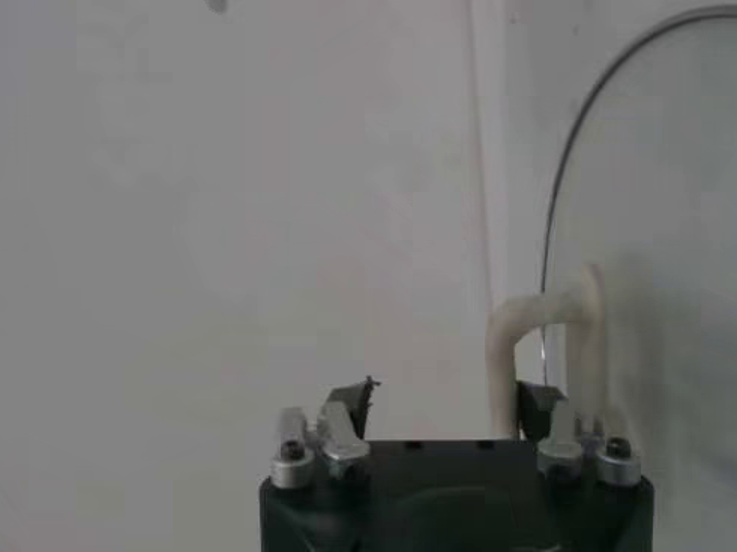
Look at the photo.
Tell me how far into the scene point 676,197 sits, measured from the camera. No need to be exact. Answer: Approx. 18 centimetres
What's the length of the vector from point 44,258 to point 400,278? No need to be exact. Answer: Approx. 37 centimetres
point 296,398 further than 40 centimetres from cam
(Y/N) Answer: Y
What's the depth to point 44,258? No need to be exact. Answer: Approx. 54 centimetres
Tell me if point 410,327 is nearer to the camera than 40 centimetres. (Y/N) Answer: N
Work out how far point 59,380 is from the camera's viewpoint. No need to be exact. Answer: Approx. 54 centimetres
